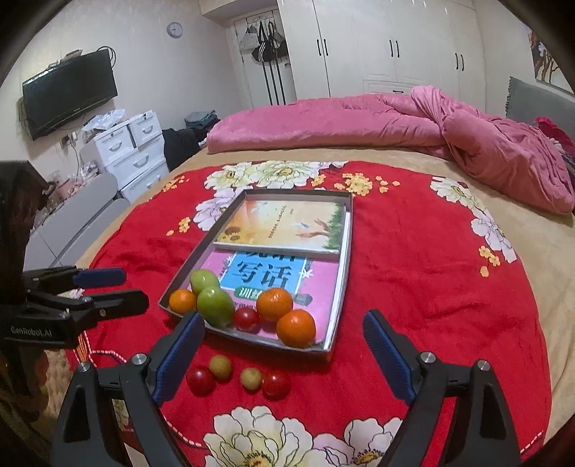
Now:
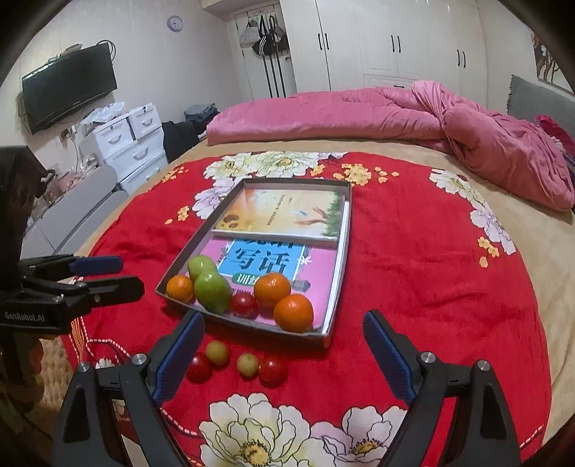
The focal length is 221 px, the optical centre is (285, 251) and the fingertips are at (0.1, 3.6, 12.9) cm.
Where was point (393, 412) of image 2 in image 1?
[394, 423]
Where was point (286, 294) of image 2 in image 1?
[289, 309]
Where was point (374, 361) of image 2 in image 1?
[375, 369]
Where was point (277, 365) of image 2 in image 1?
[280, 379]
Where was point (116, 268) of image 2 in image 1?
[120, 281]
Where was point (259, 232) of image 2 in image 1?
[260, 245]
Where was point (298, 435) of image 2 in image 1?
[301, 447]
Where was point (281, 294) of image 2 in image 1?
[284, 310]
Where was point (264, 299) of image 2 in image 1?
[267, 314]
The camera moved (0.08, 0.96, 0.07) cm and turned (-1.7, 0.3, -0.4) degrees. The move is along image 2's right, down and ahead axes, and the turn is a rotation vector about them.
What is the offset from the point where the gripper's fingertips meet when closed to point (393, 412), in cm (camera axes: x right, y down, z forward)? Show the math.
In image 1: (394, 423)
Lens distortion: too large to triangulate
Depth ≈ 13.9 cm
Right of the camera ≈ 9.6 cm
Down from the camera ≈ 14.3 cm
Offset = (right, down, depth) − fingertips = (9.6, 14.3, 13.9) − (0.1, 3.6, 12.9) = (9.5, 10.7, 1.0) cm
Is that point where the fingertips would close? no
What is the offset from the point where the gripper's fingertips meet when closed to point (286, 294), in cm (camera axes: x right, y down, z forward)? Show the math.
In image 1: (289, 309)
Lens distortion: small
Without the rotation = (289, 309) rotated by (1.7, -0.3, 0.4) degrees = (287, 302)
Parallax in y = 302 − 294 = 8 px, too small to triangulate
Depth ≈ 23.5 cm
Right of the camera = (x − centre x) × depth ÷ focal length = (286 − 285) × 23.5 ÷ 221 = 0.1 cm
Down from the camera = (y − centre y) × depth ÷ focal length = (294 − 251) × 23.5 ÷ 221 = 4.6 cm
Offset = (right, down, depth) − fingertips = (0.1, 4.6, 23.5) − (0.1, 3.6, 12.9) = (0.0, 1.0, 10.6) cm
Is that point where the fingertips would close? no
